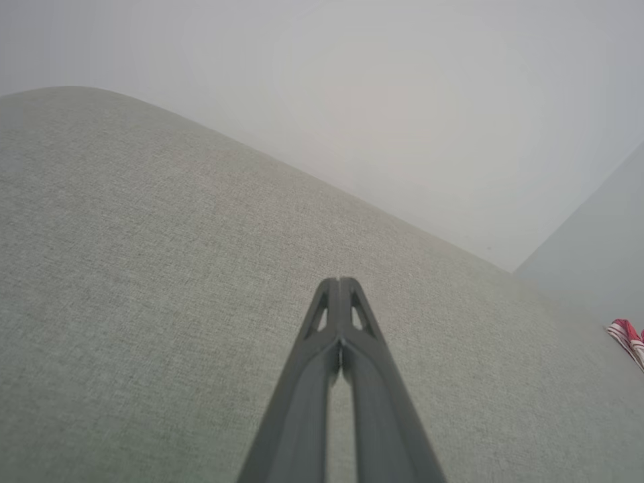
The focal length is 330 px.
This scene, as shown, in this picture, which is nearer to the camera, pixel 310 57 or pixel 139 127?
pixel 139 127

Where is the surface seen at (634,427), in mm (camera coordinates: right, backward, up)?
(289, -276, -174)

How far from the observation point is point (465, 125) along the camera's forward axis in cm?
55.5

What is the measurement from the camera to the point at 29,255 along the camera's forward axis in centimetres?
19.4

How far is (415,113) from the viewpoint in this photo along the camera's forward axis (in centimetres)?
55.4

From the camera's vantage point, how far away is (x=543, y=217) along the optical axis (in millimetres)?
643

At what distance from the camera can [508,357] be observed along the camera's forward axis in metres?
0.277

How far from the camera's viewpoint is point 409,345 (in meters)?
0.246

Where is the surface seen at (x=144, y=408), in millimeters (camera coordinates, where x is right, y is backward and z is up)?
(-85, -162, -80)

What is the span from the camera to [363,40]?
501 millimetres

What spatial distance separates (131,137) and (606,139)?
73.4 cm

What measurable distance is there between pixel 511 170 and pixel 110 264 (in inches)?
25.08

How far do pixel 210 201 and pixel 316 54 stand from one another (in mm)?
362

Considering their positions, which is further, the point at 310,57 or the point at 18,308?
the point at 310,57

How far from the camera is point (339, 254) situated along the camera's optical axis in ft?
0.971

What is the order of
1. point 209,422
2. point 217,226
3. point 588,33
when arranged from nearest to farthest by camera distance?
point 209,422, point 217,226, point 588,33

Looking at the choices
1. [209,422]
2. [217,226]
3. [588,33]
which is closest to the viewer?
[209,422]

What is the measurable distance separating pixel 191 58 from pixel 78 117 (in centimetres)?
27.2

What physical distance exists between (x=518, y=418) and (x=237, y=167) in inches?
13.39

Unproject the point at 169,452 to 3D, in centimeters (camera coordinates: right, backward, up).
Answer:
(-7.0, -15.5, -9.7)

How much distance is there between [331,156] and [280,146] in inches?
3.78

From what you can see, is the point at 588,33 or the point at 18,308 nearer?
the point at 18,308

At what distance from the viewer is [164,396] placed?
0.168m
